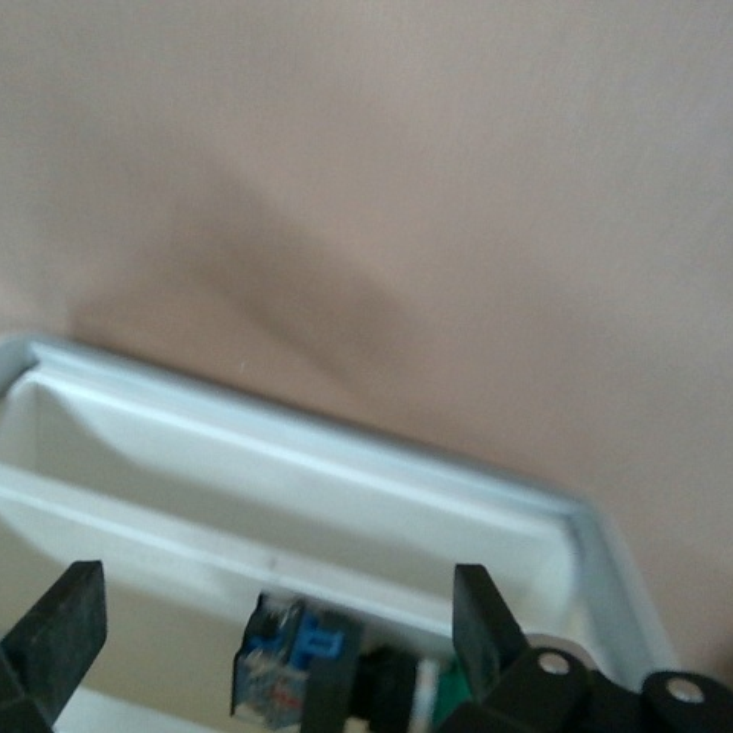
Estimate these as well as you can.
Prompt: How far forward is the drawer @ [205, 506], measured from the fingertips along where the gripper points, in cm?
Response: 11.0

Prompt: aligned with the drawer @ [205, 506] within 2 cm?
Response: Nope

